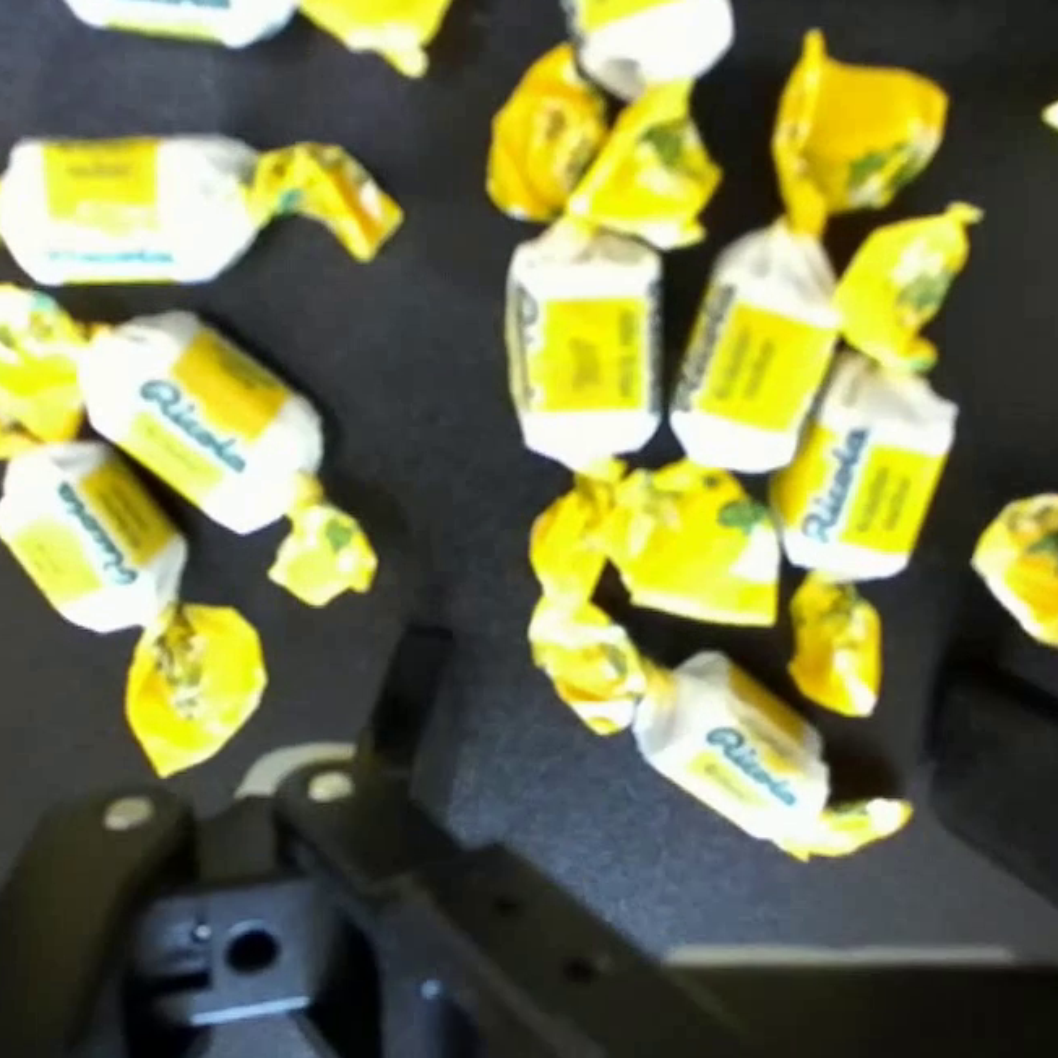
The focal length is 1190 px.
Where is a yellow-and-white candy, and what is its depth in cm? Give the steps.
Position in the image: (187, 399)
Opposite edges: (103, 333), (375, 561)
Apparent span = sqrt((375 - 103)^2 + (561 - 333)^2) = 355 px
Physical span: about 4.1 cm
Depth = focal length * physical span / apparent span = 1190 * 4.1 / 355 = 13.7 cm
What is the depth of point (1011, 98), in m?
0.123
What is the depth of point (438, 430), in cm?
14.7
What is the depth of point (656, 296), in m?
0.125
